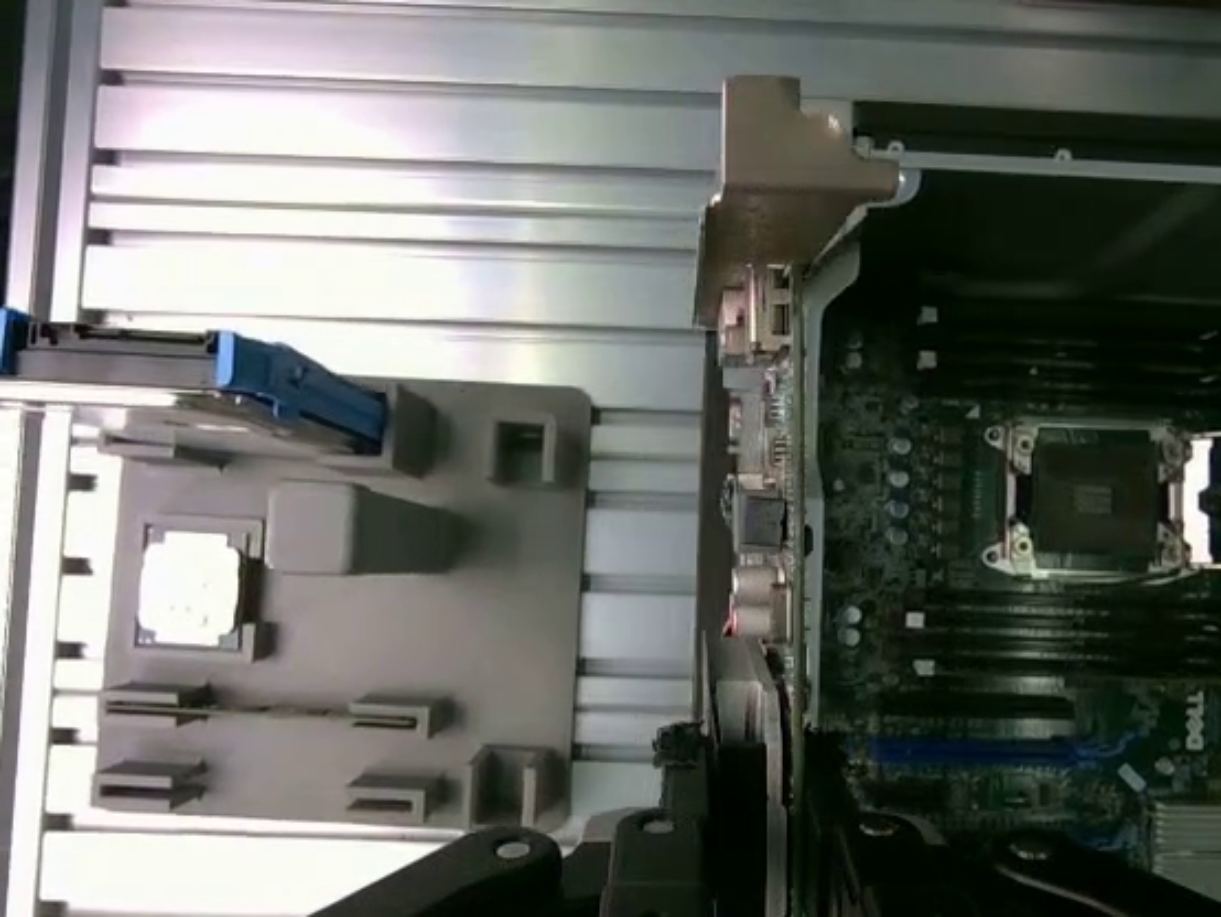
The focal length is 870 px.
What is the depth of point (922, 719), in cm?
39.4
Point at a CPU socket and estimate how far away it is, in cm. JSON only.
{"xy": [1089, 488], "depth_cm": 40.1}
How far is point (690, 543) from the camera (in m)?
0.413
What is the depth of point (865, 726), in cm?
39.3
